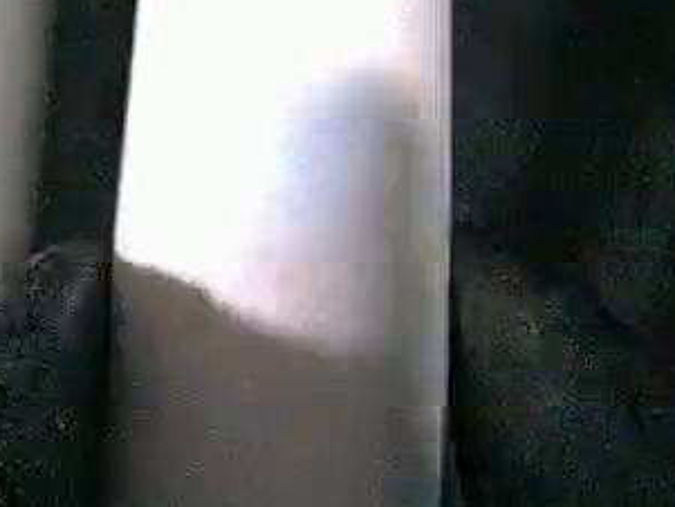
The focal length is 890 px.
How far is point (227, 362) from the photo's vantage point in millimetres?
87

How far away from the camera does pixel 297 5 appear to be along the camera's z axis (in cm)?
9.4

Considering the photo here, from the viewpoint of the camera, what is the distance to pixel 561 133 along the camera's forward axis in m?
0.20

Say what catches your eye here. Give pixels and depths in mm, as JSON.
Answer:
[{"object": "leg", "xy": [270, 211], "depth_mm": 89}]

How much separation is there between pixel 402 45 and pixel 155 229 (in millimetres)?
32

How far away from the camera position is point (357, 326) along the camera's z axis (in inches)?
3.47

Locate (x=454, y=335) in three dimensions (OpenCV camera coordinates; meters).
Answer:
(0.012, 0.008, 0.094)

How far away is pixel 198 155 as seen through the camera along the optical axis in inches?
3.61

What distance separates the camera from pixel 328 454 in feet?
0.28

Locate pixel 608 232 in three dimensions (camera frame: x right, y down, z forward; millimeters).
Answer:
(54, -5, 188)

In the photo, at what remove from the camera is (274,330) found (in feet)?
0.28

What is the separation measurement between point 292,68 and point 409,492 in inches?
1.73

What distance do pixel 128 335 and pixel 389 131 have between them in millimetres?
34

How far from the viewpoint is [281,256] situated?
8.8cm

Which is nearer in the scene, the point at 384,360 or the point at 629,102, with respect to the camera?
the point at 384,360

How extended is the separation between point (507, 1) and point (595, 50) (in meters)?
0.02
